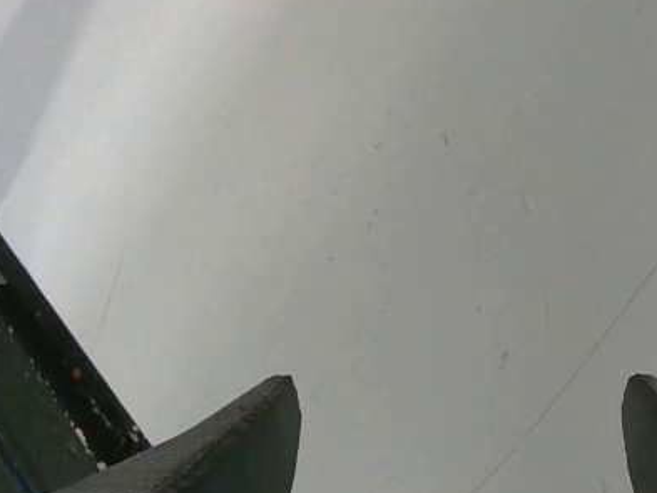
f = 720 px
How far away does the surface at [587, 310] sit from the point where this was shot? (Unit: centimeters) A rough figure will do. Approximately 30 centimeters.
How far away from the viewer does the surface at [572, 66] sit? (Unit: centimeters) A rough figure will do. Around 32 centimeters.
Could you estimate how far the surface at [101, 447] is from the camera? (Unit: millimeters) Looks like 461 millimeters.
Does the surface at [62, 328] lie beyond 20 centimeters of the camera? Yes
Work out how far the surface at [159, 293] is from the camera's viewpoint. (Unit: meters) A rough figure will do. Roughly 0.45 meters from the viewpoint.
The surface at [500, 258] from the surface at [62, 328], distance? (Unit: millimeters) About 310 millimeters, straight-line.
